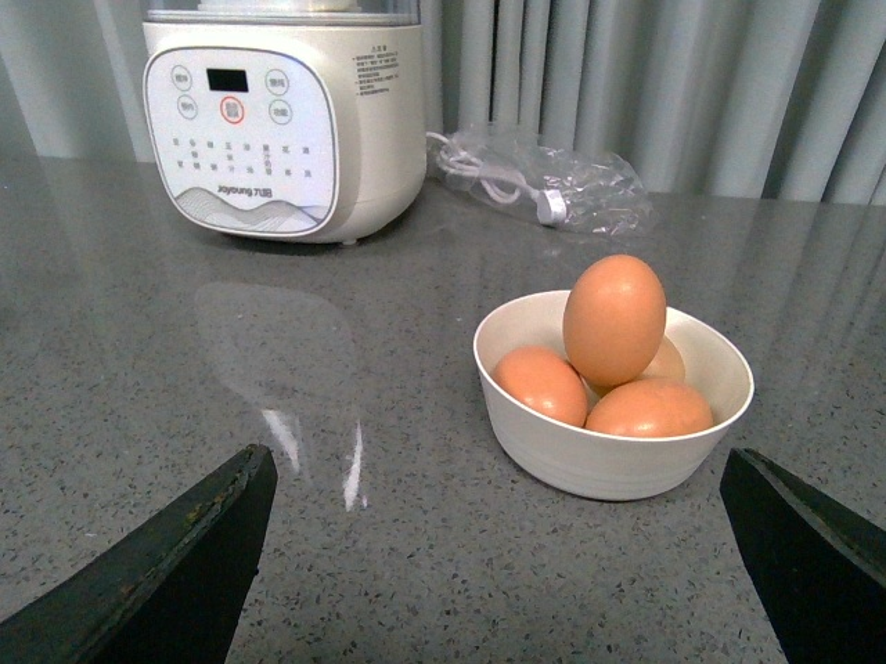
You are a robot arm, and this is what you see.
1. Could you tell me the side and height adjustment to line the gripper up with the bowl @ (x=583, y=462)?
45 millimetres right, 77 millimetres down
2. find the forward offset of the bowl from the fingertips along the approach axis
about 84 millimetres
